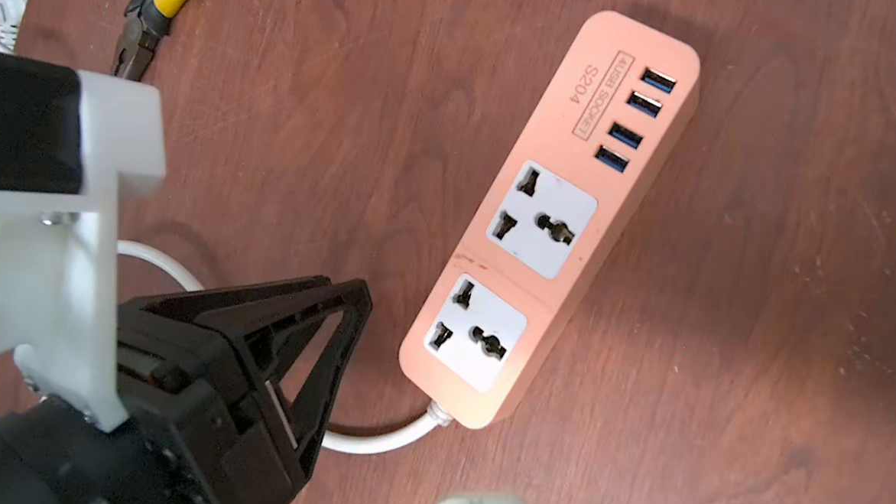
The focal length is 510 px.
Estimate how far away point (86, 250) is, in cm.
13.8
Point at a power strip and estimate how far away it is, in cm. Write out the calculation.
Location: (609, 119)
Edge pixels: (441, 406), (659, 32)
Size in pixels = sqrt((659 - 441)^2 + (406 - 32)^2) = 433 px
Real size ≈ 16.3 cm
Distance = focal length * real size / size in pixels = 510 * 16.3 / 433 = 19.2 cm
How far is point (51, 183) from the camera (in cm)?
12.8
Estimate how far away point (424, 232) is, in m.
0.253
